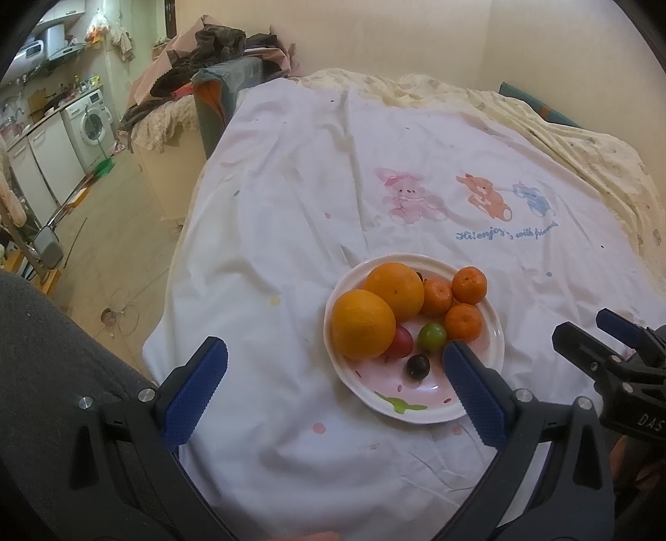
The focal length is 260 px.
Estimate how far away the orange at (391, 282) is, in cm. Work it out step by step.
Real size ≈ 6.2 cm
Edges: (376, 267), (420, 310)
Apparent size = √((420 - 376)² + (310 - 267)²) = 62 px
Depth = focal length · real size / apparent size = 260 · 6.2 / 62 = 26.0 cm
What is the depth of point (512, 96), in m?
0.983
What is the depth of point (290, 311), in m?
0.241
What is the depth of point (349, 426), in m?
0.183
